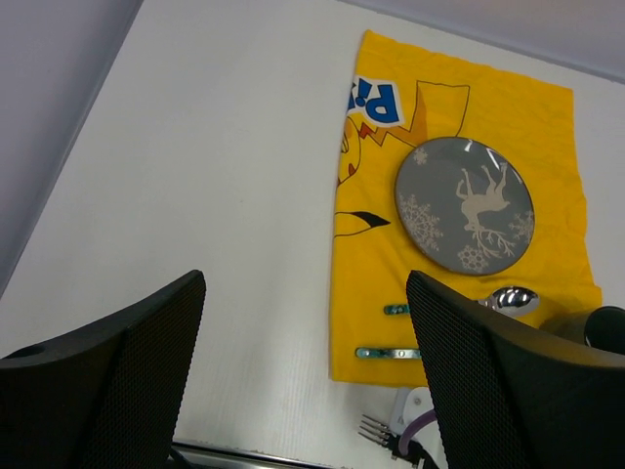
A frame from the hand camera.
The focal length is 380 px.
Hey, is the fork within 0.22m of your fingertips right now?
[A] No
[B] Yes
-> A
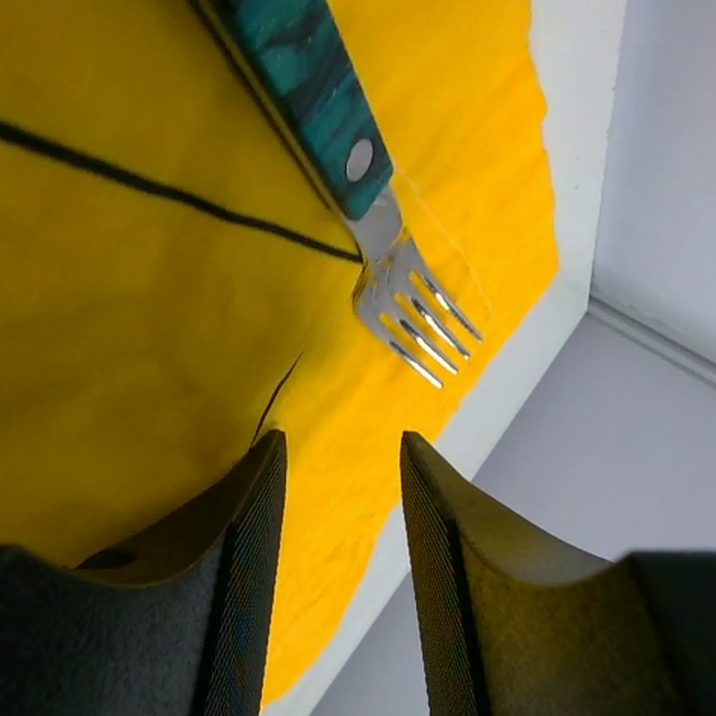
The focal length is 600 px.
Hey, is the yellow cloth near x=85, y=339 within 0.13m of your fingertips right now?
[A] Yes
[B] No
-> A
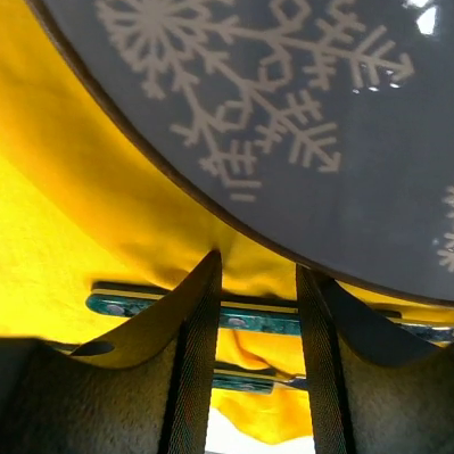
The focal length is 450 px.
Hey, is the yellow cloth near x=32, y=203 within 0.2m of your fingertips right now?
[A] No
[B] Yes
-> B
